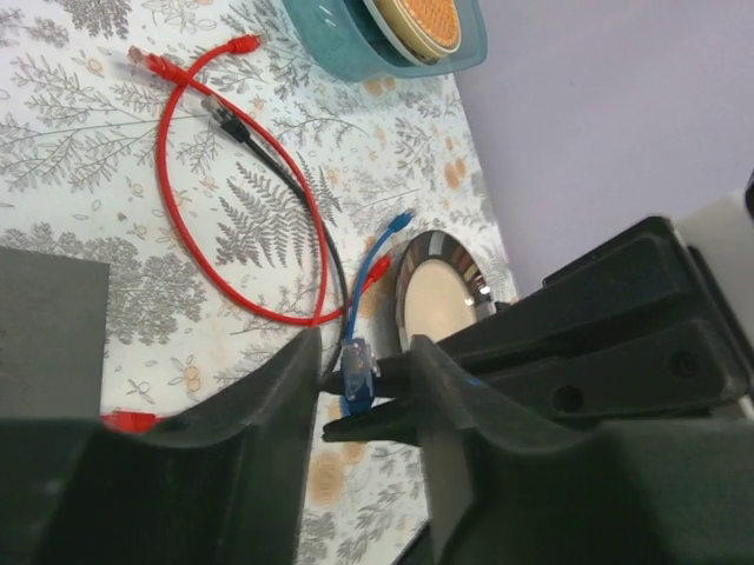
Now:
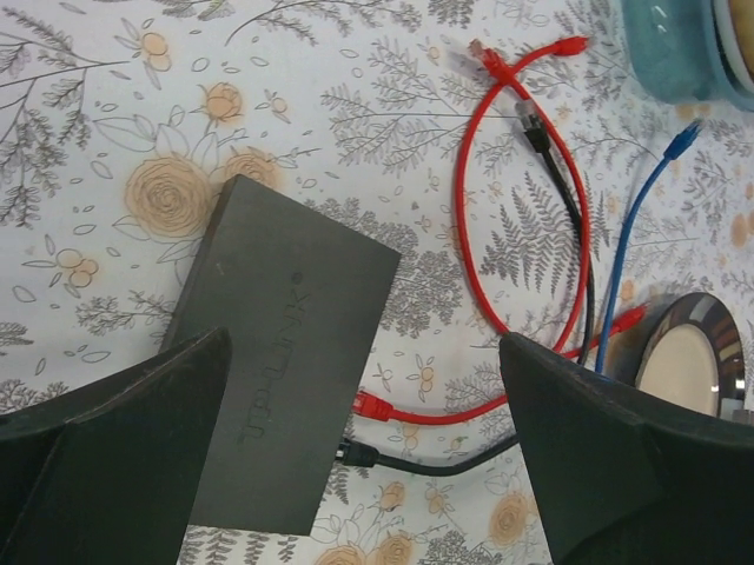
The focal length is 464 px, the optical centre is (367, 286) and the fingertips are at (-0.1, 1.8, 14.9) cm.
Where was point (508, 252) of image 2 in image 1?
[241, 238]
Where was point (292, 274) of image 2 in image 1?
out of view
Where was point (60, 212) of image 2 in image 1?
out of view
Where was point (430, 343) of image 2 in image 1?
[184, 343]
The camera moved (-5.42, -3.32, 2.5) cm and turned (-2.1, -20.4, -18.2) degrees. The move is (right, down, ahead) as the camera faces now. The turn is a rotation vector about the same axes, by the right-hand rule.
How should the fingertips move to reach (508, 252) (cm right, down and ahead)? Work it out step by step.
Match in image 1: (241, 238)
Lens distortion: small
Without the rotation = (241, 238) rotated by (2.1, 20.4, 18.2) degrees = (430, 212)
Disparity in x = 430 − 508 = -78 px
Pixels from centre = 430 − 367 = 63 px
Depth = (focal length × move right − pixels from centre × move ahead) ÷ disparity = (464 × (-5.42) − 63 × 2.5) ÷ (-78) = (-2514.88 − 157.5) ÷ (-78) = -2672.38 ÷ (-78) = 34.3 cm
Right of the camera = (x − centre x) × depth ÷ focal length = (508 − 367) × 34.3 ÷ 464 = 10.4 cm
Down from the camera = (y − centre y) × depth ÷ focal length = (252 − 286) × 34.3 ÷ 464 = -2.5 cm
From the fingertips = (right, down, depth) − fingertips = (10.4, -2.5, 34.3) − (-0.1, 1.8, 14.9) = (10.5, -4.3, 19.4) cm
Would the fingertips close on that exact spot? no
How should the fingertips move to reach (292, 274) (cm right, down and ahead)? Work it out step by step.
Match in image 1: out of view, so can't triangulate
Depth ≈ 22.8 cm
Right of the camera = (x − centre x) × depth ÷ focal length = (292 − 367) × 22.8 ÷ 464 = -3.7 cm
Down from the camera = (y − centre y) × depth ÷ focal length = (274 − 286) × 22.8 ÷ 464 = -0.6 cm
From the fingertips = (right, down, depth) − fingertips = (-3.7, -0.6, 22.8) − (-0.1, 1.8, 14.9) = (-3.6, -2.4, 7.9) cm
Would the fingertips close on that exact spot? no
